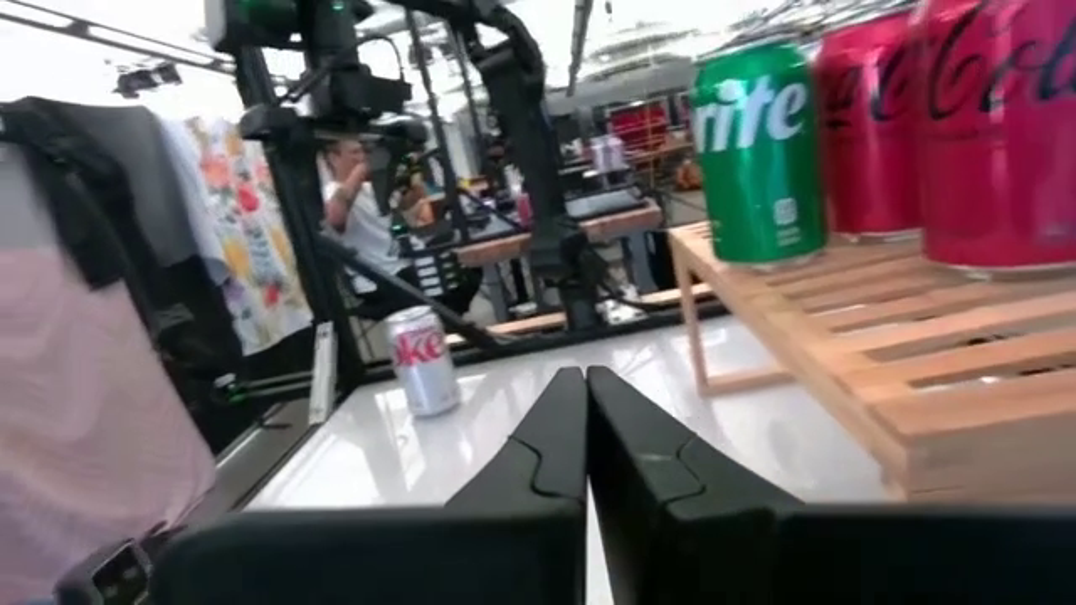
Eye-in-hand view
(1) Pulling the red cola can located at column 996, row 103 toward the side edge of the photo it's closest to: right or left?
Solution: right
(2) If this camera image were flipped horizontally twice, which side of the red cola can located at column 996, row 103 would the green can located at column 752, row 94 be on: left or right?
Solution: left
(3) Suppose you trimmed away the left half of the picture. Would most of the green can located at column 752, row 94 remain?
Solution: yes
